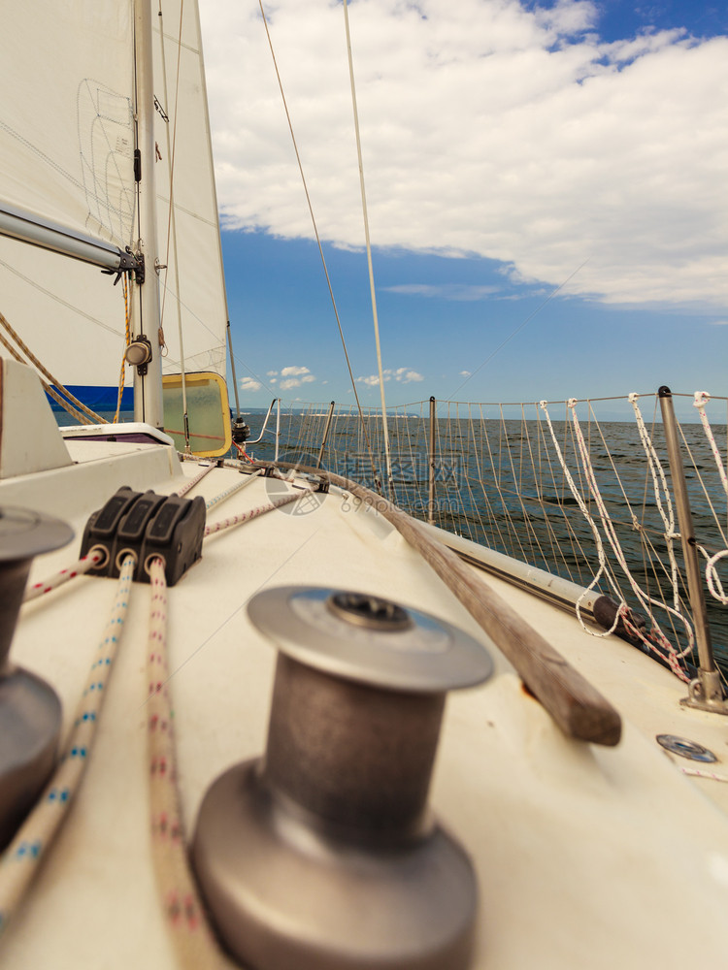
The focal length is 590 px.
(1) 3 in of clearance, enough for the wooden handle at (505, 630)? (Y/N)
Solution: Y
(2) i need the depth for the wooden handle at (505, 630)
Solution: 90.0 cm
